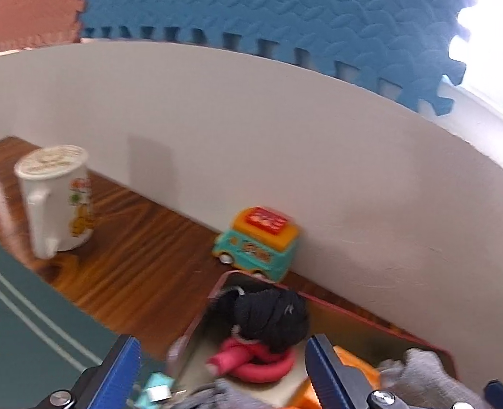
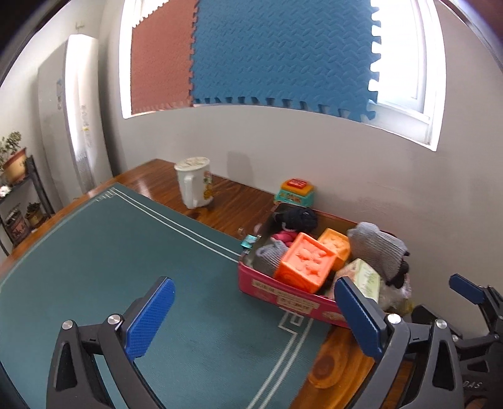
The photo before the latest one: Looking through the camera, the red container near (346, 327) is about 240 millimeters away.
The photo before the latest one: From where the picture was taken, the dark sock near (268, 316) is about 209 millimeters away.
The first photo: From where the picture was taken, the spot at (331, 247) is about 320 millimeters away.
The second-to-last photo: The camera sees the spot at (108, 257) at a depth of 302 millimeters.
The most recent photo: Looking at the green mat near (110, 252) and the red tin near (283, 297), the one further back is the green mat.
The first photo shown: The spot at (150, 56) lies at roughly 329 millimeters from the camera.
